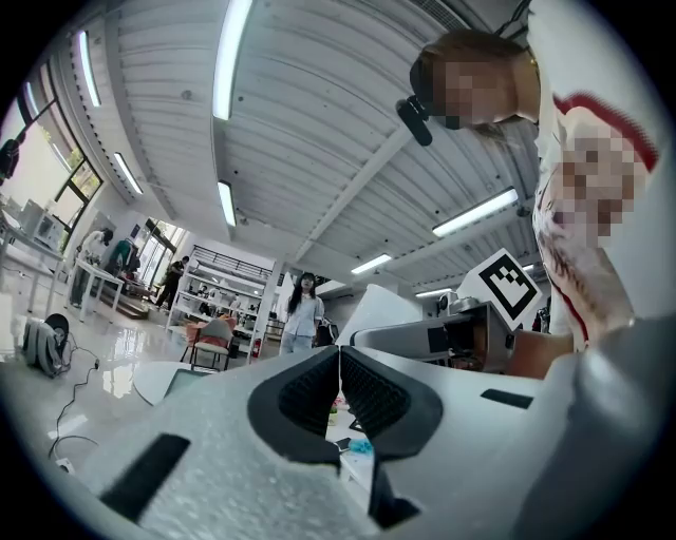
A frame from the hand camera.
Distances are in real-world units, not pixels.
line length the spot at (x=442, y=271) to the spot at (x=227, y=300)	5.6 metres
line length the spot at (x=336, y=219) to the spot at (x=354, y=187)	1.0 metres
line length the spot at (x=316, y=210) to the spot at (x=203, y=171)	2.1 metres
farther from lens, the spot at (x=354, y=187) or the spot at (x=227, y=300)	the spot at (x=227, y=300)
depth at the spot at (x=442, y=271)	4.0 metres
